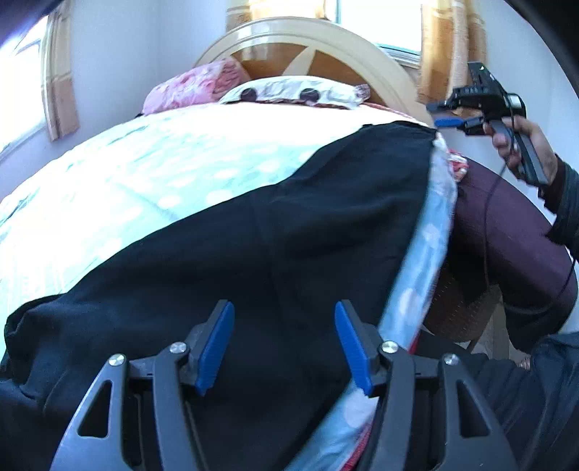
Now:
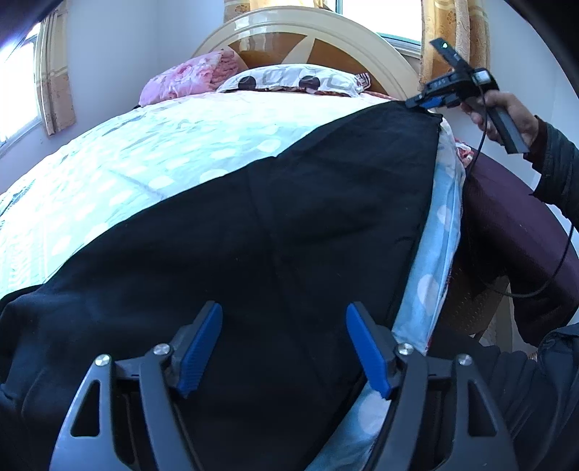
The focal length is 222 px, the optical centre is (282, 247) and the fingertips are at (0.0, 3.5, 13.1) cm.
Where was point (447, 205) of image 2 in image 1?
[434, 223]
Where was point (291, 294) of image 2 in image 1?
[285, 307]
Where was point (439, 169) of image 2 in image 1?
[429, 187]
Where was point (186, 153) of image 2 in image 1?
[191, 171]
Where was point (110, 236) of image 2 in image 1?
[127, 253]
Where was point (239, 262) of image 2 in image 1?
[242, 280]
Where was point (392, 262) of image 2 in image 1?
[374, 279]
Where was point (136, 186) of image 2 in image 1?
[146, 203]
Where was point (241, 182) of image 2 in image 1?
[245, 203]
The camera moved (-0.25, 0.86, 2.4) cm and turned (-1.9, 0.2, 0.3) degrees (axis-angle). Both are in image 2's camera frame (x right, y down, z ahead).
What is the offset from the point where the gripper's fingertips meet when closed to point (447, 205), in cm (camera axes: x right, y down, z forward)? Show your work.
Same point in image 1: (434, 223)
Lens distortion: too large to triangulate
Depth ≈ 18.4 cm
Right of the camera ≈ 17.4 cm
Down from the camera ≈ -4.5 cm
Offset = (right, down, depth) - fingertips = (17.4, -4.5, 18.4) - (0.0, 3.5, 13.1) = (17.4, -8.0, 5.3) cm
Would closing now pinch that exact spot? no
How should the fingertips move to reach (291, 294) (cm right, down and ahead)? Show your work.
Same point in image 1: (285, 307)
Lens distortion: small
Corrected for the turn = (285, 307) rotated by (1.9, -0.2, -0.3) degrees = (284, 299)
Shift in x = 284 - 291 = -7 px, too small to triangulate
Depth ≈ 11.6 cm
Right of the camera = (x - centre x) · depth / focal length = (291 - 282) · 11.6 / 222 = 0.5 cm
Down from the camera = (y - centre y) · depth / focal length = (294 - 247) · 11.6 / 222 = 2.5 cm
Offset = (right, down, depth) - fingertips = (0.5, 2.5, 11.6) - (0.0, 3.5, 13.1) = (0.5, -1.0, -1.5) cm
Would closing now pinch that exact spot? maybe
